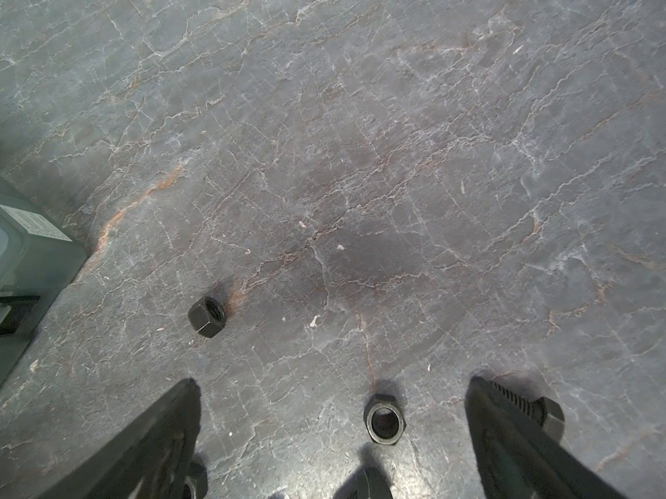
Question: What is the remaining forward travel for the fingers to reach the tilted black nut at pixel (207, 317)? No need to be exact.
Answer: about 0.07 meters

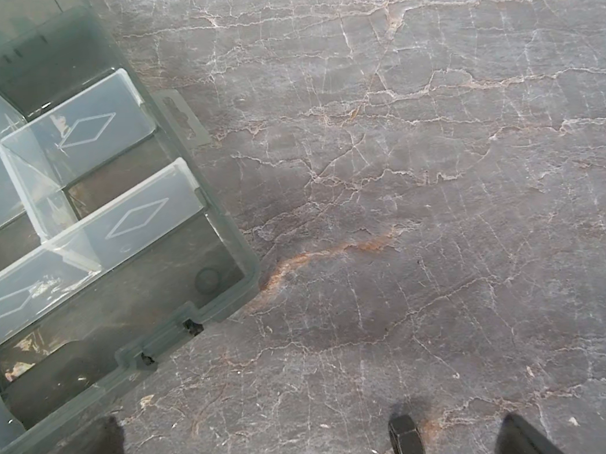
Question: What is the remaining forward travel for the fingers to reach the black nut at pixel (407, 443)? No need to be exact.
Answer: about 0.06 meters

